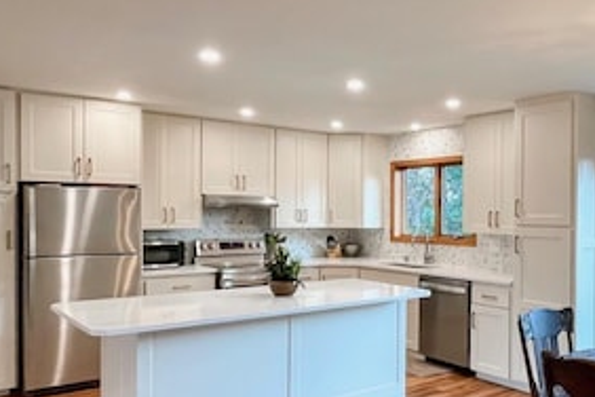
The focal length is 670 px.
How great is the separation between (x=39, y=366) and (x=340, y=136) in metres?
3.75

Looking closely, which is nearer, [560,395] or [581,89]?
[560,395]

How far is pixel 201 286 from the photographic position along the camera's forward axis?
6182 mm

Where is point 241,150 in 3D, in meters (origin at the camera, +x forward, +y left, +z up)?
(6.71, 0.51, 0.43)

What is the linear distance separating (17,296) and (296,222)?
2.78 metres

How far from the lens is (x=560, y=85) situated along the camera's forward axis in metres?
4.58

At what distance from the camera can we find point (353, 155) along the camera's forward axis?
7.33 meters

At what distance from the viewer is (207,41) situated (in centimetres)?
377

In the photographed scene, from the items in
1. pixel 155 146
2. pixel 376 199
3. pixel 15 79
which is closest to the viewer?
pixel 15 79

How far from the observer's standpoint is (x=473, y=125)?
19.3 ft

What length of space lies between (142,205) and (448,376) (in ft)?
9.97

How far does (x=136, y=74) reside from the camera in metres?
4.70

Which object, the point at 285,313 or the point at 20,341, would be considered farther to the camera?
the point at 20,341

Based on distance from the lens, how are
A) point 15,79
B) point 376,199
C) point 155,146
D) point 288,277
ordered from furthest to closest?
point 376,199
point 155,146
point 15,79
point 288,277

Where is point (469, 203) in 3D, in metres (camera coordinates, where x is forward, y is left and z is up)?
(5.90, -1.55, -0.05)

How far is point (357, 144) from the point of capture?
24.1 ft

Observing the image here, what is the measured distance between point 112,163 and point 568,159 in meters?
3.56

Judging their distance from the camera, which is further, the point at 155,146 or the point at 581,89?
the point at 155,146

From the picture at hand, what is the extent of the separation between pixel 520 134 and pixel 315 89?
165cm

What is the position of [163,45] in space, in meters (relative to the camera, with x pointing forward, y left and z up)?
(3.88, 0.70, 0.80)

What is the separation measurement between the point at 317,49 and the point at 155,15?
920 mm

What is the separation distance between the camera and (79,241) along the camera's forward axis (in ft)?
17.8

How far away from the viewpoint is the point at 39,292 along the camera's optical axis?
17.2 feet
